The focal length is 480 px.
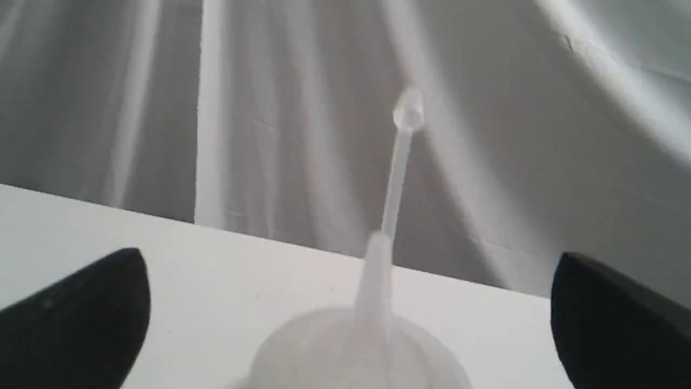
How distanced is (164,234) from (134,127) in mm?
604

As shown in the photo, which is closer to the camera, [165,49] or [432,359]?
[432,359]

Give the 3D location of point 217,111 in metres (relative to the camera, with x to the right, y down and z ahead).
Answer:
(-0.261, -0.146, 0.982)

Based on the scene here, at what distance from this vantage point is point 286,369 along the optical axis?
343mm

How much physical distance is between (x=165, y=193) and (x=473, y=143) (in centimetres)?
65.4

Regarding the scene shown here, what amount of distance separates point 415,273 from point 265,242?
6.34 inches

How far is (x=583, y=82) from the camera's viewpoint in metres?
0.94

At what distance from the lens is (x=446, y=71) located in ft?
3.09

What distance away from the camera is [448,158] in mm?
994

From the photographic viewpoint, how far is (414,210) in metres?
1.03

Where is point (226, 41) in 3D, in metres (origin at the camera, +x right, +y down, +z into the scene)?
(-0.233, -0.275, 0.942)

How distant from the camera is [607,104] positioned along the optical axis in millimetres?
947

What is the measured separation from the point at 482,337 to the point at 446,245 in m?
0.63

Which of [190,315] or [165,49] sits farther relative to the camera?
[165,49]

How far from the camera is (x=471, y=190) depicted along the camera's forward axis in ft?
3.32

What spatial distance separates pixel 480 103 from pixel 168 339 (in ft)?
2.54

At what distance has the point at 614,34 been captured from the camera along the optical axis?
90.6 centimetres

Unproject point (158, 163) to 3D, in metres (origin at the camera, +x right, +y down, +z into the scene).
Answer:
(-0.394, -0.040, 1.016)

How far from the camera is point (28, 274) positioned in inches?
14.99

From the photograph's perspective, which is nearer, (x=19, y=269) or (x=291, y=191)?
(x=19, y=269)

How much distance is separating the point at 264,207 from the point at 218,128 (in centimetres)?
19.1
